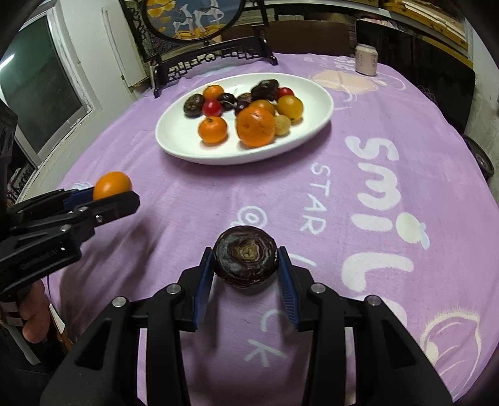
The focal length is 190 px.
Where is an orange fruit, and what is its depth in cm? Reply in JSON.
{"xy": [111, 184], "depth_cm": 11.9}
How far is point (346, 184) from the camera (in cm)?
17.0
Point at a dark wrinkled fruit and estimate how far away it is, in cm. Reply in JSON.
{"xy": [245, 253], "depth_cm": 10.8}
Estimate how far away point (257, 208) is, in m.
0.173
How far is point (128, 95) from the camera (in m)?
1.101
